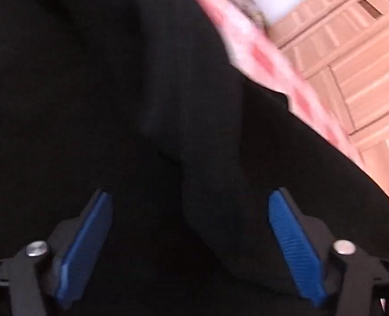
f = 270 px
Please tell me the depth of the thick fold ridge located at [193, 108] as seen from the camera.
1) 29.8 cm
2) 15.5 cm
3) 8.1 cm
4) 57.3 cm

2

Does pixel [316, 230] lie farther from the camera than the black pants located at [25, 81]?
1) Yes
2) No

2

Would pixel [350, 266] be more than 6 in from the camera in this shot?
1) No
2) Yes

1

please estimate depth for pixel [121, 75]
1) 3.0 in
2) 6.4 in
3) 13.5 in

2

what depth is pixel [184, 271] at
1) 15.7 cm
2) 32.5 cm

1

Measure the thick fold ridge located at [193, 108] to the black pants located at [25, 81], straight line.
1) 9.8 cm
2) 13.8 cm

1

